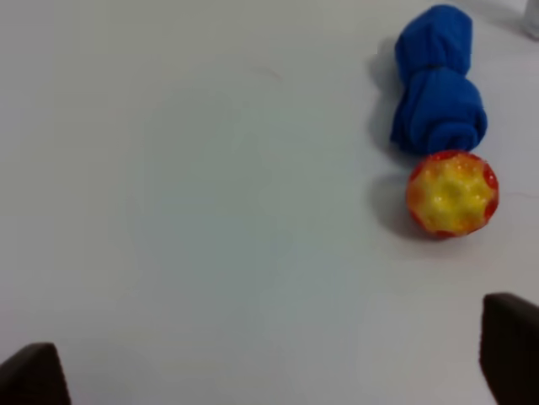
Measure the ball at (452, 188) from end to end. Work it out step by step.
Real size ≈ 6.6 cm
Opposite edges: (452, 151), (452, 236)
Size in the image = 236 - 151 = 85 px
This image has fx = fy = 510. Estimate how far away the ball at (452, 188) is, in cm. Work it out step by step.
Depth = focal length * real size / size in the image = 510 * 6.6 / 85 = 39.6 cm
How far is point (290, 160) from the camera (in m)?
0.475
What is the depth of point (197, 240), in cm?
42.7
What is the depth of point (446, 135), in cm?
42.6
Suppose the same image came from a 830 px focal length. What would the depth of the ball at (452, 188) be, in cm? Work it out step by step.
Depth = focal length * real size / size in the image = 830 * 6.6 / 85 = 64.4 cm
